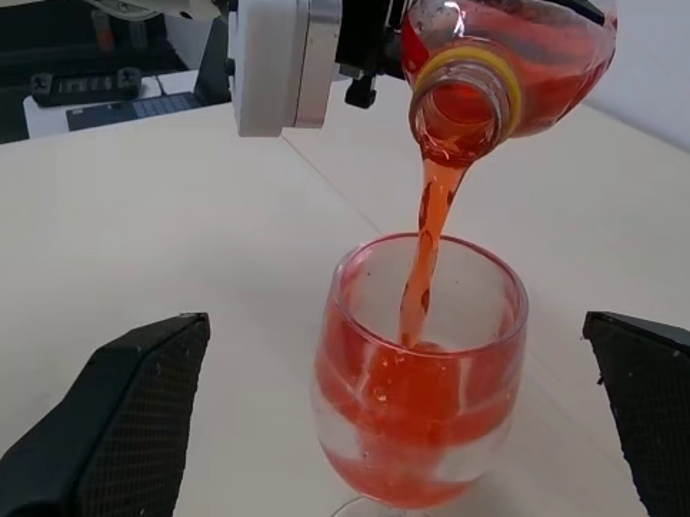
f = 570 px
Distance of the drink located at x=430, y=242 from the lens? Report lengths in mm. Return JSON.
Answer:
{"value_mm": 182}
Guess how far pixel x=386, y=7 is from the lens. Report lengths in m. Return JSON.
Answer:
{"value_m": 0.198}
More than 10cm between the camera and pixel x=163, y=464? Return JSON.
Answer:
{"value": false}
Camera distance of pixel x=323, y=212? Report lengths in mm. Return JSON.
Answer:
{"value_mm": 517}
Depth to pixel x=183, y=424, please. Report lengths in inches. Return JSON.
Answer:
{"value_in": 3.4}
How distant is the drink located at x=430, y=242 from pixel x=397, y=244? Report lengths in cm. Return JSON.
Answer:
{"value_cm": 1.3}
